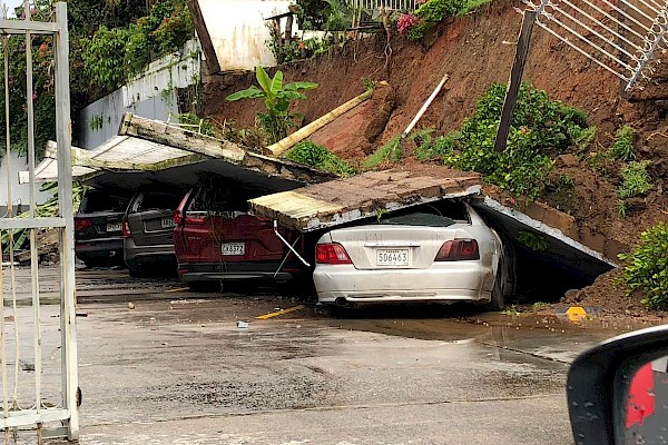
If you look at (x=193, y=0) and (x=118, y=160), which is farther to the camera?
(x=193, y=0)

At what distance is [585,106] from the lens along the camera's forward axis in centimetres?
1355

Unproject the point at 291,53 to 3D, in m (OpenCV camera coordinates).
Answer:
(-0.98, -3.86, 23.53)

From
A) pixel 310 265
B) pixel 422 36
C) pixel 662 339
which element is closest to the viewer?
pixel 662 339

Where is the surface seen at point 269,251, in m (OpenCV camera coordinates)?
(-0.84, 0.39, 13.46)

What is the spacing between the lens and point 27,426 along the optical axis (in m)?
5.20

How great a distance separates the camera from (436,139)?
14.2 m

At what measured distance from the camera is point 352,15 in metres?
21.1

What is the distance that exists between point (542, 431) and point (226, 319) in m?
6.23

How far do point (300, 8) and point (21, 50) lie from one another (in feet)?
27.9

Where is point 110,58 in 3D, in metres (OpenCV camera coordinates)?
(-6.62, -4.87, 30.50)

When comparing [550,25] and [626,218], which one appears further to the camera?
[550,25]

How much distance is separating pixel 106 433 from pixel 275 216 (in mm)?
5775

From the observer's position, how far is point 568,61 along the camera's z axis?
47.1 feet

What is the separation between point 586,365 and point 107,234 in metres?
18.4

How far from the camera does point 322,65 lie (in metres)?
21.8

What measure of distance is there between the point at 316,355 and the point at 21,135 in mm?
24319

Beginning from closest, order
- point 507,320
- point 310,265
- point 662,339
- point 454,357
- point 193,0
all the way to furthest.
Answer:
point 662,339
point 454,357
point 507,320
point 310,265
point 193,0

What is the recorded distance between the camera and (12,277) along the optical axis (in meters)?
5.22

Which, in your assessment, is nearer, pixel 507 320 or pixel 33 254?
pixel 33 254

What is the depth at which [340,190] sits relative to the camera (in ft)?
38.1

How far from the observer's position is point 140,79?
28.5 metres

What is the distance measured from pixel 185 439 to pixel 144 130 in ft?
22.0
